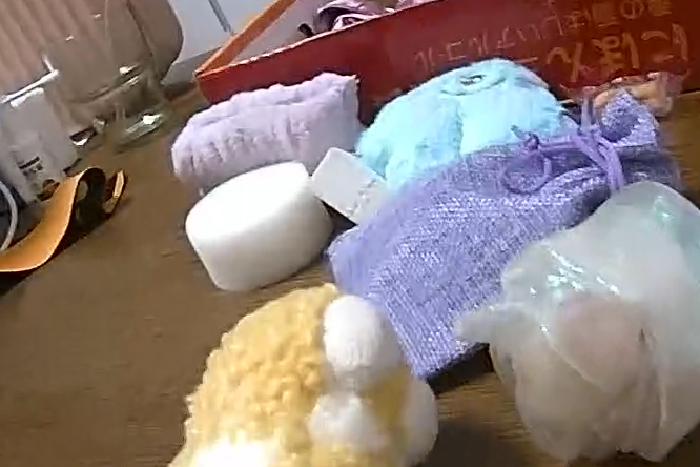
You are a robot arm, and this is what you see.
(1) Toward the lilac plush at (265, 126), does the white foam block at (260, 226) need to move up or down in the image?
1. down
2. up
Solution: 2. up
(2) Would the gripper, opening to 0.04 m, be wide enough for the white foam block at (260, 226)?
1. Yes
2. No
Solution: 2. No
